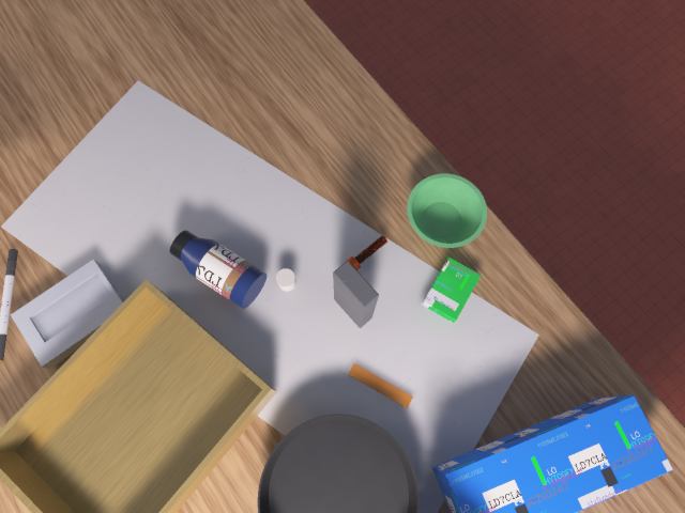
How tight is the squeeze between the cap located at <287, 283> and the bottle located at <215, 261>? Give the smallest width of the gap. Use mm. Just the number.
10

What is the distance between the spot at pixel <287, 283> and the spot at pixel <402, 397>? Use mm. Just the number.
163

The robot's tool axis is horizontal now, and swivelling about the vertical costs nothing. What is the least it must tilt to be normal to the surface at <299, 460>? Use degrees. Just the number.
90

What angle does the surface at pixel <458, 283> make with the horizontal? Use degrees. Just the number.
0

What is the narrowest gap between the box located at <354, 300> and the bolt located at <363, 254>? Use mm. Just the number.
21

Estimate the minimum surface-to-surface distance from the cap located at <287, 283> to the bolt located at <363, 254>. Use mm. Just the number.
57

